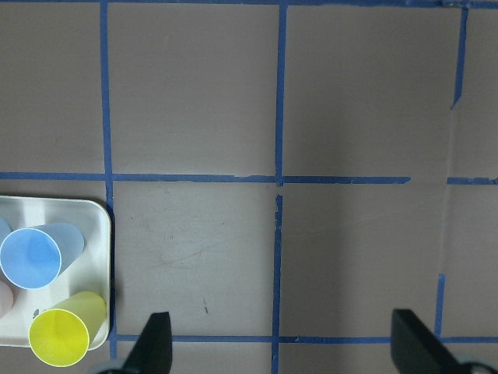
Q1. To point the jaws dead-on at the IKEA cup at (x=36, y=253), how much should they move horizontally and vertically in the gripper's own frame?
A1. left 302 millimeters, down 66 millimeters

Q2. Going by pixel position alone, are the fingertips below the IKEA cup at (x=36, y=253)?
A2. yes

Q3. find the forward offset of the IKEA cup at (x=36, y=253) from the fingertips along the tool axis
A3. about 315 millimeters

